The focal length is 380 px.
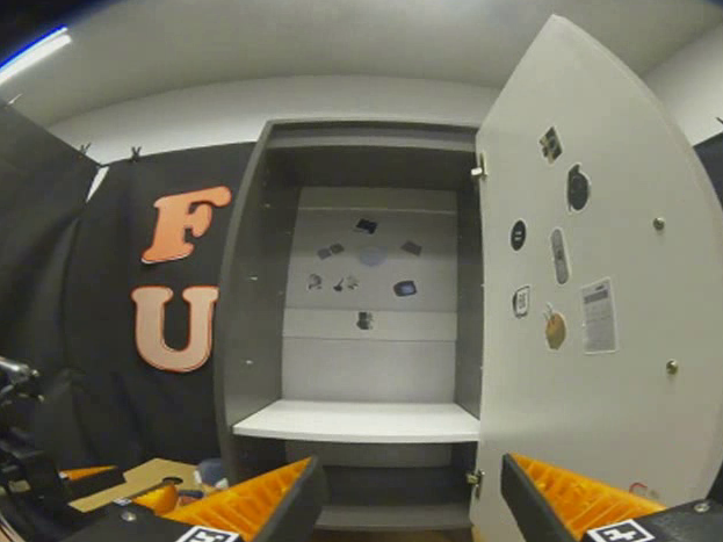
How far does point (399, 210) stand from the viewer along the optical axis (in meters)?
0.871

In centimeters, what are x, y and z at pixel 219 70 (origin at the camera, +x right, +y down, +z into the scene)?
(-78.8, -124.3, 162.4)

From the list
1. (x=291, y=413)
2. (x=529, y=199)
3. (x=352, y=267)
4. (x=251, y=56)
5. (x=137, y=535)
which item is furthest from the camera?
(x=251, y=56)

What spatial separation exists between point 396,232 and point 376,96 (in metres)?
1.267

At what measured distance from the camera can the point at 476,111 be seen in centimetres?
174.8

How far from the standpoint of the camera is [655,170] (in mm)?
157

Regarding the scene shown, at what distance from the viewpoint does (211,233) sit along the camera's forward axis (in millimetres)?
1018

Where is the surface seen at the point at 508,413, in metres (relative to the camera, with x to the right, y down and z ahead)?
(0.160, 0.176, 0.354)

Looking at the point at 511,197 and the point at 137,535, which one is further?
the point at 511,197

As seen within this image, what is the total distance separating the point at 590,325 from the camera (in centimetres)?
22.0

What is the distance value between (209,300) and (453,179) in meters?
0.717

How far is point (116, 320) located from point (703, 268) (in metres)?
1.247

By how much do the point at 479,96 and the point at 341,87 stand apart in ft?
2.458

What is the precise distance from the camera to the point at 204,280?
3.211ft

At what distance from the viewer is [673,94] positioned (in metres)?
1.200

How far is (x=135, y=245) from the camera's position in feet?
3.310

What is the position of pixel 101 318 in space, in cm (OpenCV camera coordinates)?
(-82.3, 13.0, 94.9)

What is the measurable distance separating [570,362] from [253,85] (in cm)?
204.1

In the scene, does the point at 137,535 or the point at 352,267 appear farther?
the point at 352,267

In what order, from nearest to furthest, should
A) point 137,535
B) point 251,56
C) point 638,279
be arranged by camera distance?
point 137,535
point 638,279
point 251,56

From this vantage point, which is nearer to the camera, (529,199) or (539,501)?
(539,501)

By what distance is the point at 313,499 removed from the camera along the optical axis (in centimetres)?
11.5

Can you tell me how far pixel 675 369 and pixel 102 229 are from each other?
4.499 feet
